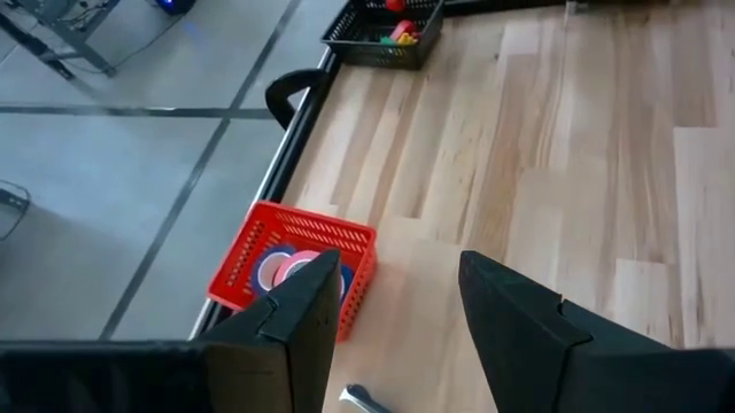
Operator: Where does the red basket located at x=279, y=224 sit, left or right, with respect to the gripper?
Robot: Easy: left.
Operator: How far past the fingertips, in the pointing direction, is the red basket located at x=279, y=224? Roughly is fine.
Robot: Approx. 11 inches.
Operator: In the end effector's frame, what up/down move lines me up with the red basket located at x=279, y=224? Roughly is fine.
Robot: Move the gripper 4 inches down.
